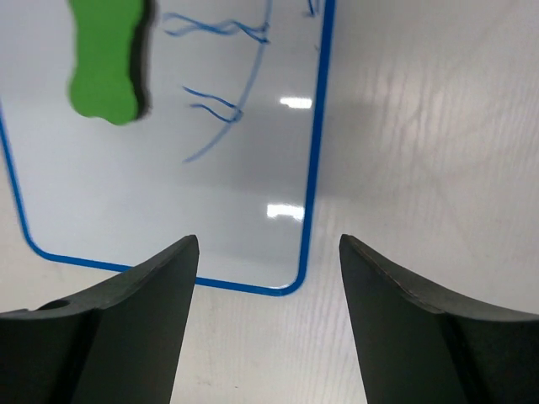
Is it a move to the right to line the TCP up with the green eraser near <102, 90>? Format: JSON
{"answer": false}
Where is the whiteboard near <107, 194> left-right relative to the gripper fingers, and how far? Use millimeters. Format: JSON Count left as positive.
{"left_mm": 108}
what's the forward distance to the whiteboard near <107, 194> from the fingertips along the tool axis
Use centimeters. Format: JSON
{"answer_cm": 6.5}
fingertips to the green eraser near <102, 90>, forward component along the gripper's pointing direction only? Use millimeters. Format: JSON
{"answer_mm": 83}
